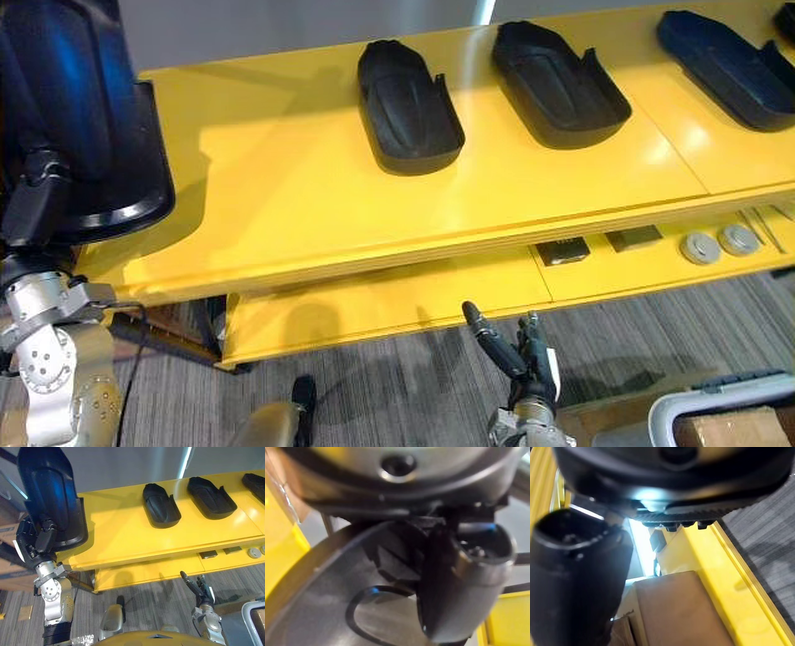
**Question:** For this image, is the camera closer to the surface at (397, 601) or not, when compared with the plastic housing at (314, 604)?
**Answer:** no

**Question:** Figure out whether the surface at (391, 610) or the surface at (321, 588) is nearer the camera.
**Answer:** the surface at (321, 588)

**Question:** Compare the depth of the surface at (364, 574) and the surface at (401, 618); which is closer to the camera?
**Answer:** the surface at (364, 574)

**Question:** How far is the surface at (314, 611) to the plastic housing at (314, 604), in millimetres? Roughly is fine.
**Answer:** 5 mm

**Question:** How far back from the lens is the surface at (448, 630), in millimetres? Roughly is fine.
**Answer:** 66 mm

**Question:** what depth is the surface at (314, 611) at
Answer in millimetres. Roughly is fine.
**Answer:** 71 mm

